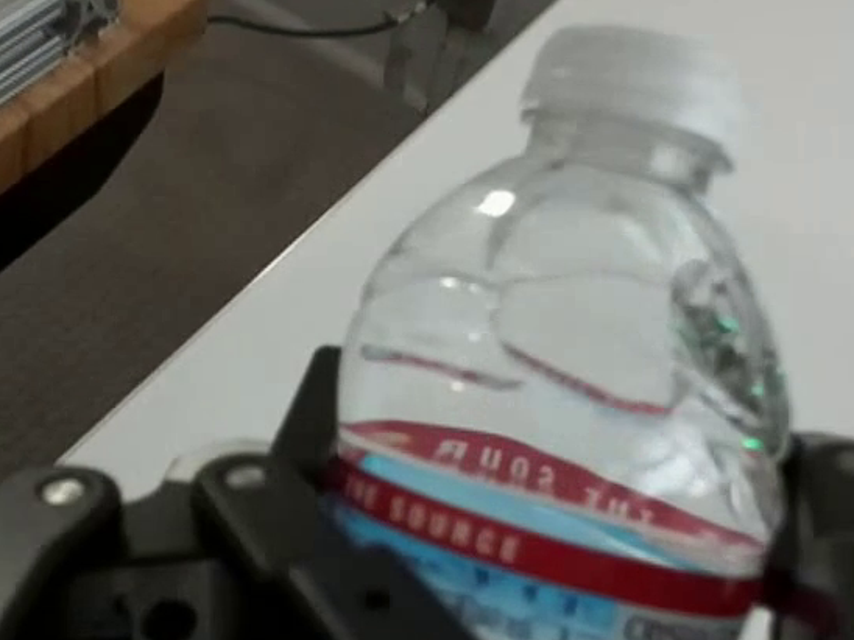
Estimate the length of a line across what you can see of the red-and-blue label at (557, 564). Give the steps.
Physical span ≈ 4.7 cm
Endpoints: (332, 477), (738, 634)
Span in the image = √((738 - 332)² + (634 - 477)²) = 435 px
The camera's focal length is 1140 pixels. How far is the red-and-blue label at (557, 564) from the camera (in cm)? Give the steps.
Depth = focal length × physical span / span in the image = 1140 × 4.7 / 435 = 12.3 cm
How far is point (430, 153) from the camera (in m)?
0.392
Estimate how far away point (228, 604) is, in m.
0.113
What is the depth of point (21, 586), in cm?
10.3
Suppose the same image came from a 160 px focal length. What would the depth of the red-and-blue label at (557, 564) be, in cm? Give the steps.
Depth = focal length × physical span / span in the image = 160 × 4.7 / 435 = 1.7 cm
